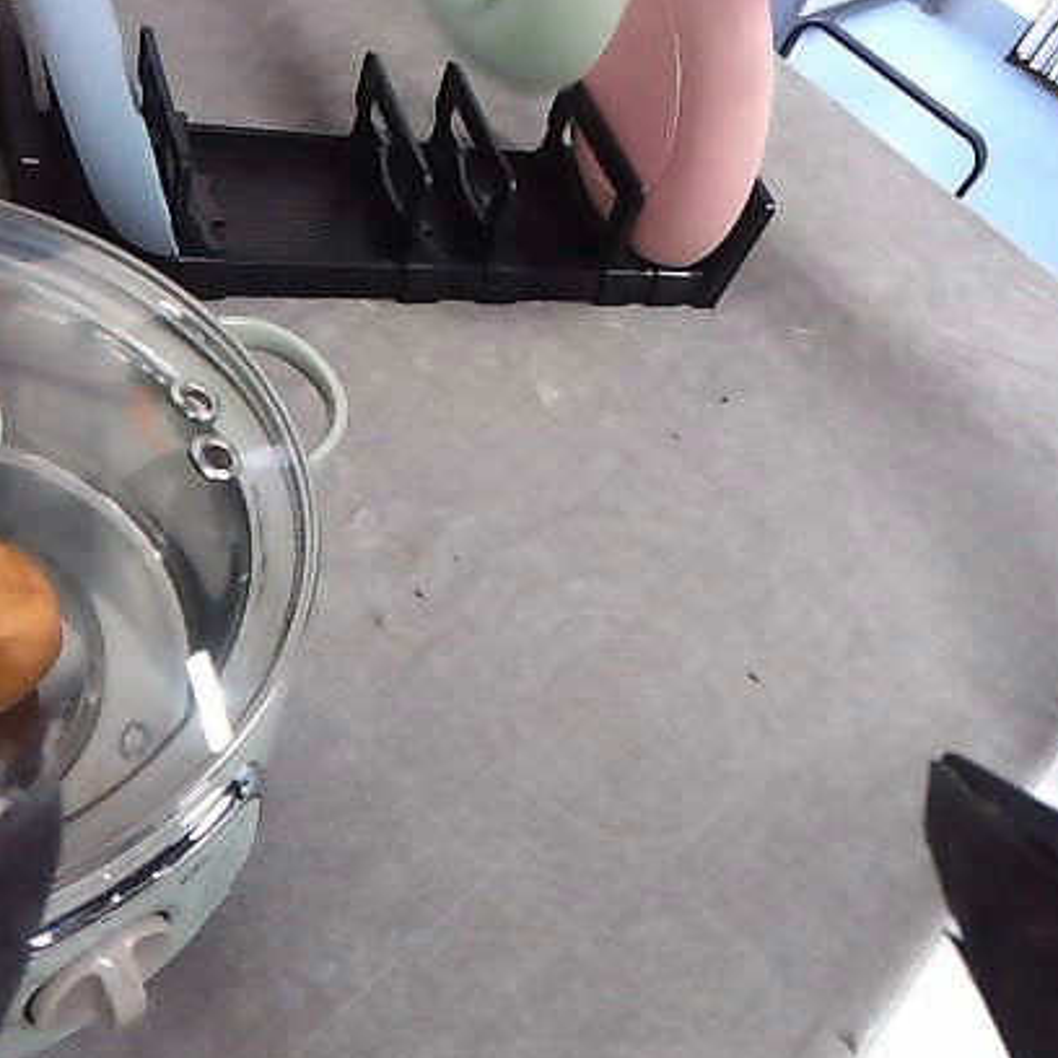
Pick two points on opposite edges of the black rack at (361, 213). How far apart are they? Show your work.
Physical span ≈ 12.0 cm
Edges: (356, 295), (388, 75)
Span in the image = sqrt((388 - 356)^2 + (295 - 75)^2) = 222 px
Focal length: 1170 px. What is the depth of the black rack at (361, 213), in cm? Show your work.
Distance from the camera = focal length * physical span / span in the image = 1170 * 12.0 / 222 = 63.2 cm
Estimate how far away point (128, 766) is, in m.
0.313
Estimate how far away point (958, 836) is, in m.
0.107
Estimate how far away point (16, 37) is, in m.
0.591
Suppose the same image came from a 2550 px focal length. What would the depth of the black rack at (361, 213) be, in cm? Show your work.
Distance from the camera = focal length * physical span / span in the image = 2550 * 12.0 / 222 = 137.8 cm
